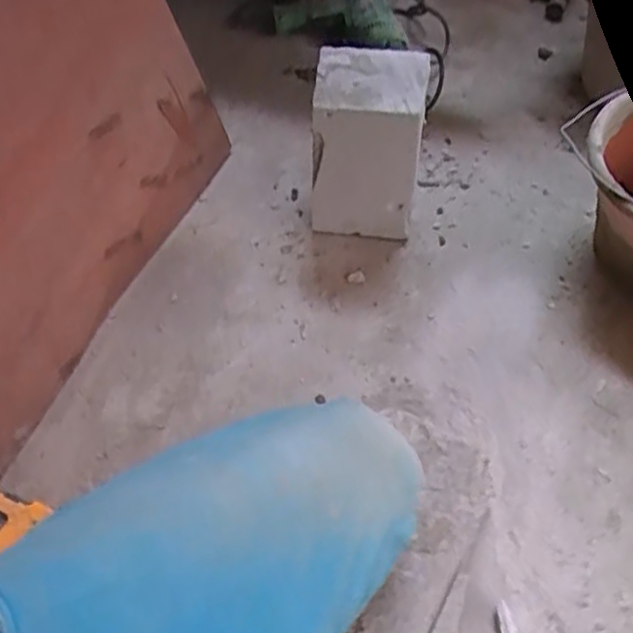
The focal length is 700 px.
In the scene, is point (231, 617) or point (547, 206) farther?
point (547, 206)

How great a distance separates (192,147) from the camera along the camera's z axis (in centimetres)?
93.6

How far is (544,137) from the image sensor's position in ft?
3.250

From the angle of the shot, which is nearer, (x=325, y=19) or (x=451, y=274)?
(x=451, y=274)

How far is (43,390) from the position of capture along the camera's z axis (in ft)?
2.436

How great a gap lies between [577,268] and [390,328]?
0.808 feet

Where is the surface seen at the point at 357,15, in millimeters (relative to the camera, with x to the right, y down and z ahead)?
(64, -475, 1117)

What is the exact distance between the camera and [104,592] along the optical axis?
0.390 m

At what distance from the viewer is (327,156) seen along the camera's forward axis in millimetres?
810

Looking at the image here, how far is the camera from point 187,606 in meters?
0.397

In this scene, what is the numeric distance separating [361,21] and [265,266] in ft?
1.607

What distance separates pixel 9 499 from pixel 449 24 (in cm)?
93.7

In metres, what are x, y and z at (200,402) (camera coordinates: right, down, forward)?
(-0.126, 0.094, 0.760)

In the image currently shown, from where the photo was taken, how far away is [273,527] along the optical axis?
43.0 centimetres

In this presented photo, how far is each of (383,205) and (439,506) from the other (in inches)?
14.94

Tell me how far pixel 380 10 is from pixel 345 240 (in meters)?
0.440

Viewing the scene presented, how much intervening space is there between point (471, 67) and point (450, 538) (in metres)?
0.823

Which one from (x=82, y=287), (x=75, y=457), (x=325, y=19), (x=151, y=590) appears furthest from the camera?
(x=325, y=19)

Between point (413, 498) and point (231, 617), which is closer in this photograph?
point (231, 617)

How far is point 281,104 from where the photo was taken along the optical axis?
3.407 ft

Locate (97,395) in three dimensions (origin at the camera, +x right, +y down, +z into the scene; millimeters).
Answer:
(-240, 86, 766)

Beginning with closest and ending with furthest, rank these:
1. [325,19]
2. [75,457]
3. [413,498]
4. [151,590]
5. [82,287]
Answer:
[151,590]
[413,498]
[75,457]
[82,287]
[325,19]

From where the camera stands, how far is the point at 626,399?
761 millimetres
